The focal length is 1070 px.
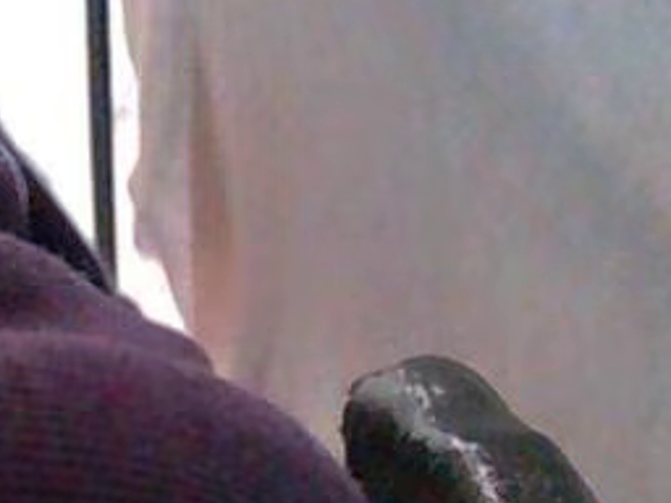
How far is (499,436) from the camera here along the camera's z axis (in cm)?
7.9

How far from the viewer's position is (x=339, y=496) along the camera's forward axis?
0.211 ft

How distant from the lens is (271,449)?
64mm

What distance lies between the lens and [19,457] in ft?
0.181

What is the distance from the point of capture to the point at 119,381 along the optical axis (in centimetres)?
6.0
